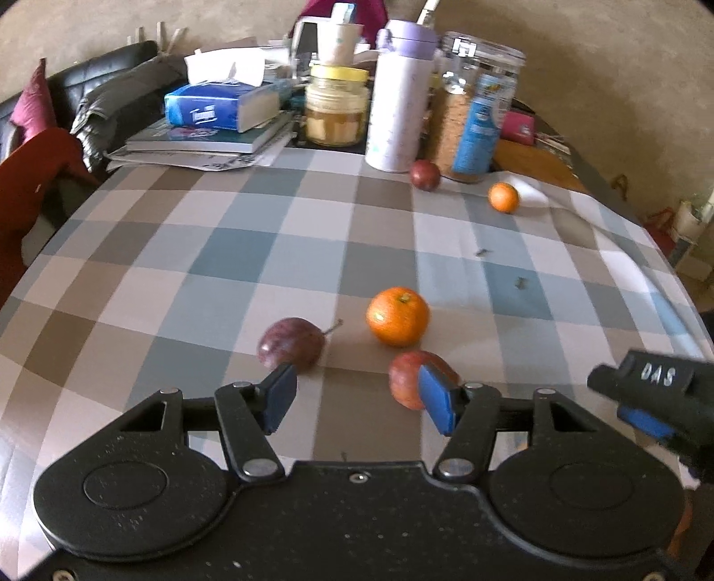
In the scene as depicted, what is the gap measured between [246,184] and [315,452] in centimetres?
29.4

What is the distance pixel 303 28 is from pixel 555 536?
2.859 feet

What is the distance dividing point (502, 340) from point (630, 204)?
198.8 centimetres

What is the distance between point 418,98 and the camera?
0.33 m

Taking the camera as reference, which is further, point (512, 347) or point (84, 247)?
point (84, 247)

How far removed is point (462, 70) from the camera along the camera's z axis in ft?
0.96

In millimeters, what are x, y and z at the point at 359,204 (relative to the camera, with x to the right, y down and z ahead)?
(0, -90, 338)

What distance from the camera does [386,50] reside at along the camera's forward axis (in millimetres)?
293

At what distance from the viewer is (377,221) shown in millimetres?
320

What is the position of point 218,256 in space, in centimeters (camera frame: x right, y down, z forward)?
(-12.1, -3.0, 26.7)

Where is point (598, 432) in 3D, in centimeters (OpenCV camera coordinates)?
(5.8, 3.5, 6.0)

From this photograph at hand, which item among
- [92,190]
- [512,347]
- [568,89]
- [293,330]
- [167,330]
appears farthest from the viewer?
[568,89]

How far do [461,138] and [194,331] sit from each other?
1.138ft

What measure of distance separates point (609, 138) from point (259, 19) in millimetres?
1770

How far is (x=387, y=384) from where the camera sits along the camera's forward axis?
206 millimetres

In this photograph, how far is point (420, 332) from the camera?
21.3cm

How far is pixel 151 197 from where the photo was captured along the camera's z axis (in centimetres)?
32.0

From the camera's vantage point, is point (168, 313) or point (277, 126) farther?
point (277, 126)

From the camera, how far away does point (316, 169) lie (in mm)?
382

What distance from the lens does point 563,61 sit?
1016 mm

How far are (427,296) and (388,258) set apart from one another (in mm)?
50

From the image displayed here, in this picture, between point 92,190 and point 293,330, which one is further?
point 92,190

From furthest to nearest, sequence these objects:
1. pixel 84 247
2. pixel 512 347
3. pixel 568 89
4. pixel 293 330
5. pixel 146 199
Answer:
pixel 568 89 > pixel 146 199 > pixel 84 247 > pixel 512 347 > pixel 293 330
